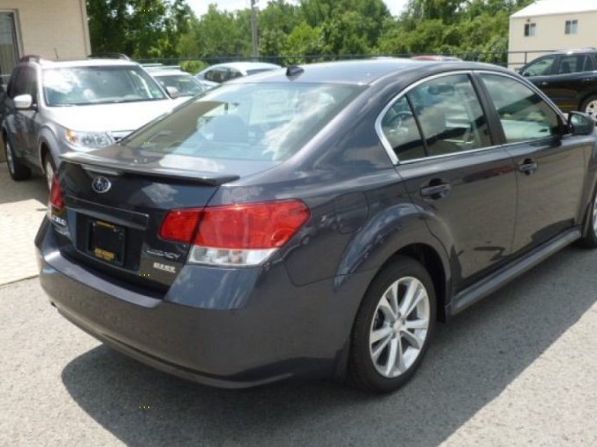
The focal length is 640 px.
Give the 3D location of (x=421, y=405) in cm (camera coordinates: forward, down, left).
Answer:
(319, 91, -62)

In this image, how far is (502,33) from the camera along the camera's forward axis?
57381mm

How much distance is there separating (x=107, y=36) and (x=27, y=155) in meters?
28.2

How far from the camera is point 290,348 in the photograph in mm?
2749

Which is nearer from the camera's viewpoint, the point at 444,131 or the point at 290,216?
the point at 290,216

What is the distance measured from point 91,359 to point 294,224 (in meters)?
1.82

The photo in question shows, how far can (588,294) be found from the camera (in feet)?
14.9

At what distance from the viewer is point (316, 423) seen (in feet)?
10.1

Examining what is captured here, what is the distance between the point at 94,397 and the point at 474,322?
237cm

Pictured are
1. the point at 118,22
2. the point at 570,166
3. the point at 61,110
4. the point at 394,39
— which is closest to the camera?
the point at 570,166

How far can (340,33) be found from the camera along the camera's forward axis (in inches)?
2684

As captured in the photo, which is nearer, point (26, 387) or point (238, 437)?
point (238, 437)

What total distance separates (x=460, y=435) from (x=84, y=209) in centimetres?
212

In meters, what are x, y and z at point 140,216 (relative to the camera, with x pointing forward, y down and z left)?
(2.87, -0.03, 0.70)

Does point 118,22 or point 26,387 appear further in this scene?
point 118,22

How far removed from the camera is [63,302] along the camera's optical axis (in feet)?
10.9

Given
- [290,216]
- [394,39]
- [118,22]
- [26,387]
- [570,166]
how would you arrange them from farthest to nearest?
[394,39] > [118,22] > [570,166] > [26,387] > [290,216]

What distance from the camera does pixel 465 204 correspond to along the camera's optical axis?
3.65m

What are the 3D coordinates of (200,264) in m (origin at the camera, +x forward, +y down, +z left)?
(2.67, 0.17, 0.40)

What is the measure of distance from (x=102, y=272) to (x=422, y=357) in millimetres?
1728

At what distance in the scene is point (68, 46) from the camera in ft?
46.7

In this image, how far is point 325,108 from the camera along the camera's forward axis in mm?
3301

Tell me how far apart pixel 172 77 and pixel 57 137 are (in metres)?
7.64
